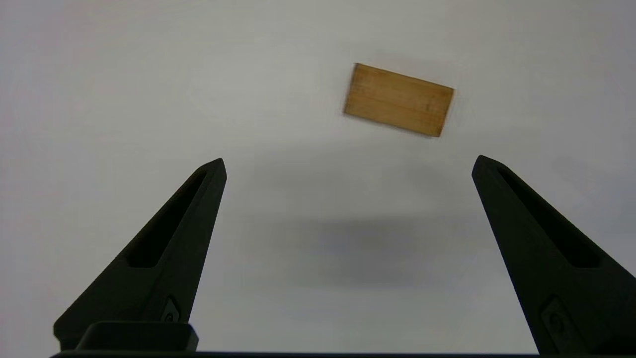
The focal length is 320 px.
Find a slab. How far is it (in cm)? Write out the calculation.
Position in the image: (399, 99)
Edges: (348, 87), (447, 114)
Size in the image = √((447 - 348)² + (114 - 87)²) = 103 px
Actual size ≈ 6.5 cm
Depth = focal length × actual size / size in the image = 320 × 6.5 / 103 = 20.2 cm
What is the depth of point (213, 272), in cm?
24.0
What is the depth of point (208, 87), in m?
0.22
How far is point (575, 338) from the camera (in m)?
0.07
